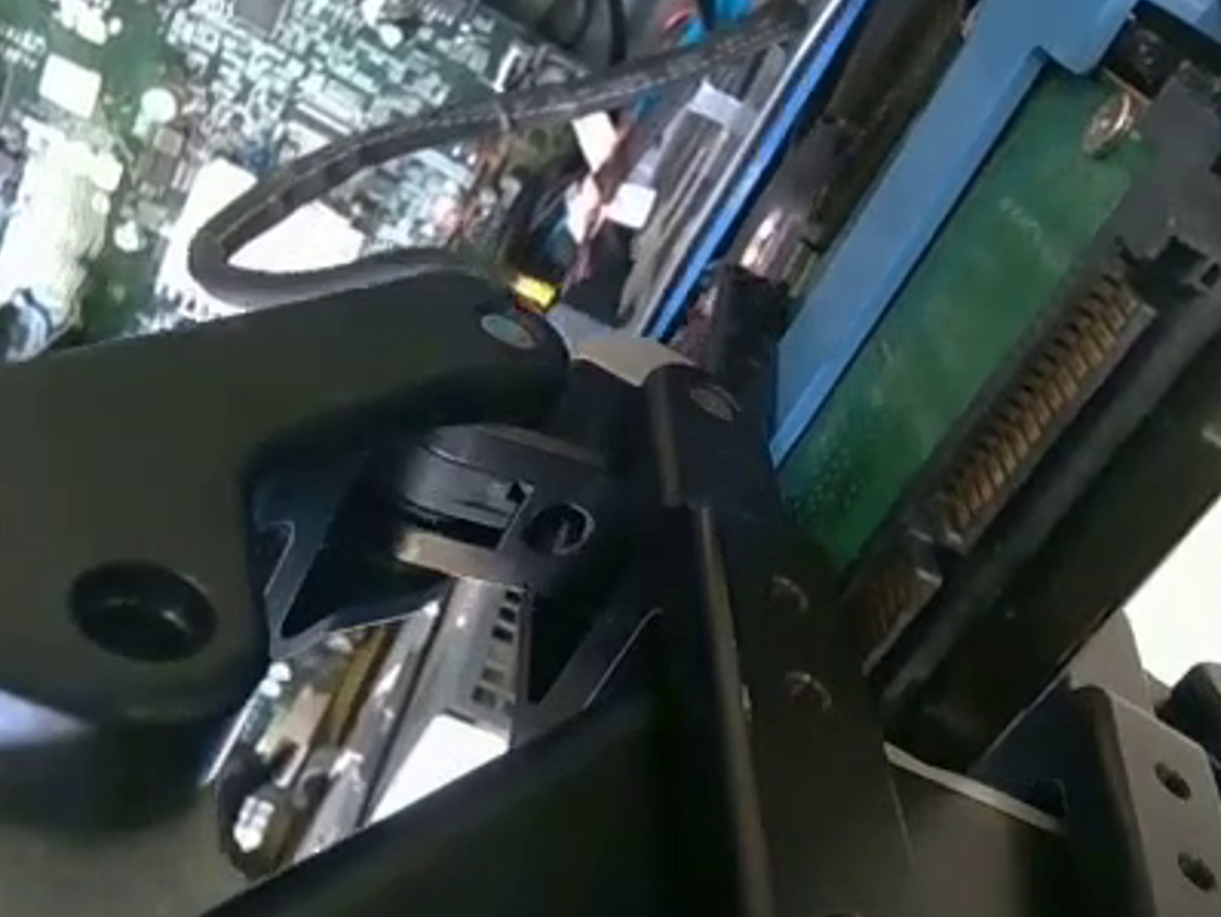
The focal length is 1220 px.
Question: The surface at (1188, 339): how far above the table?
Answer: 246 millimetres

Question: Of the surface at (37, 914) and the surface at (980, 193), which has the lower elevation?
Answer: The surface at (980, 193)

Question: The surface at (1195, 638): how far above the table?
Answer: 0 millimetres

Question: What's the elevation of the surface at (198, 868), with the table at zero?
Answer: 285 millimetres

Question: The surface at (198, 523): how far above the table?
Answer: 269 millimetres

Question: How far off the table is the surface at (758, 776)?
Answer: 277 millimetres

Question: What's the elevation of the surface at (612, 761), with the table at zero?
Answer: 272 millimetres

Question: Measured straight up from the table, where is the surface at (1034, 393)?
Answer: 240 millimetres

